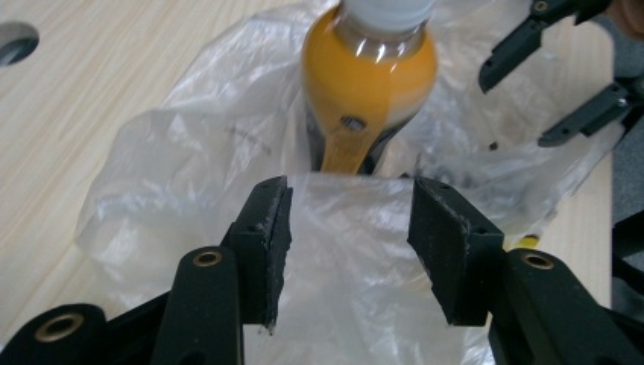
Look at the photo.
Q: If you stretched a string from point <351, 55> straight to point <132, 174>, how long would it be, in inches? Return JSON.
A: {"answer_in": 4.3}
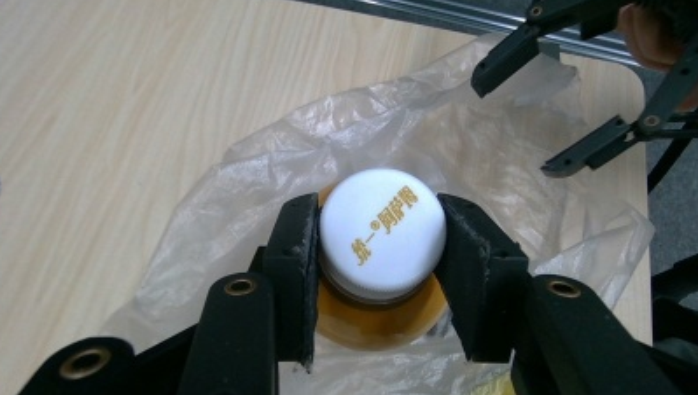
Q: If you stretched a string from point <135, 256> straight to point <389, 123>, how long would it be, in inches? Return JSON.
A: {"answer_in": 8.1}
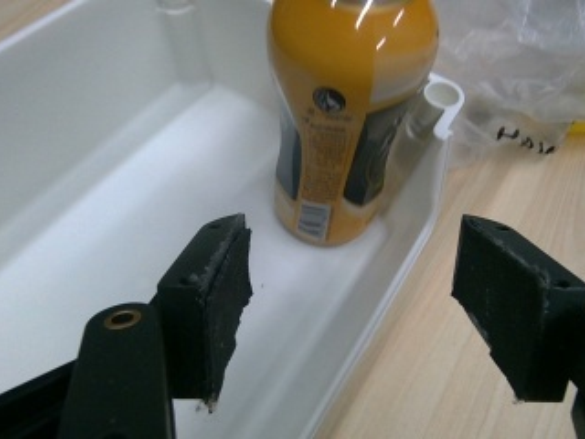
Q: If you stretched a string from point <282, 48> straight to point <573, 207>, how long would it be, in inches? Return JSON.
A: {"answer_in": 8.8}
